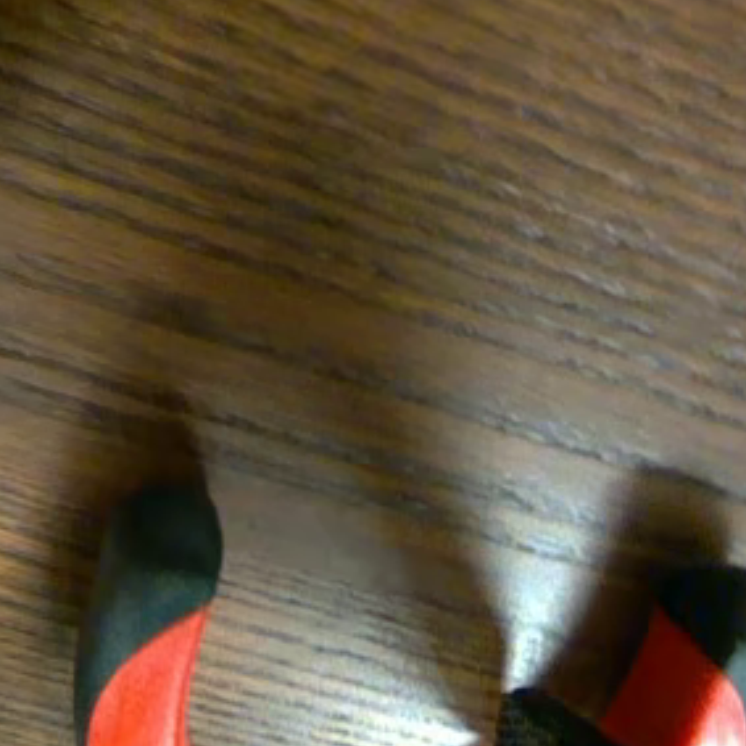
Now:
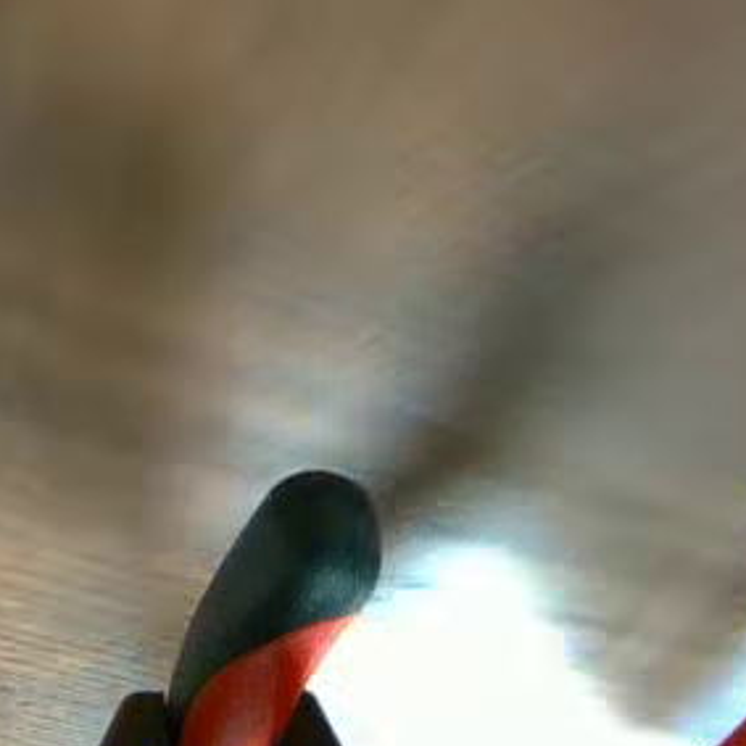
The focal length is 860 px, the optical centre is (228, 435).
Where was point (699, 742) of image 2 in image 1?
out of view
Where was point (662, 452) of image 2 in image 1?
out of view
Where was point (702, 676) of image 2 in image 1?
out of view
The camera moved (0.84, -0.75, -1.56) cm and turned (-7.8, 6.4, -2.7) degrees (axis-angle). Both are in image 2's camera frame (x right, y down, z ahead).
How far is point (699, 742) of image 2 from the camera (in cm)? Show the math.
Match in image 1: out of view, so can't triangulate
Depth by eye: about 14.8 cm
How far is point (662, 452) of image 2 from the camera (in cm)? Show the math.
Match in image 1: out of view, so can't triangulate
Depth by eye: about 11.3 cm
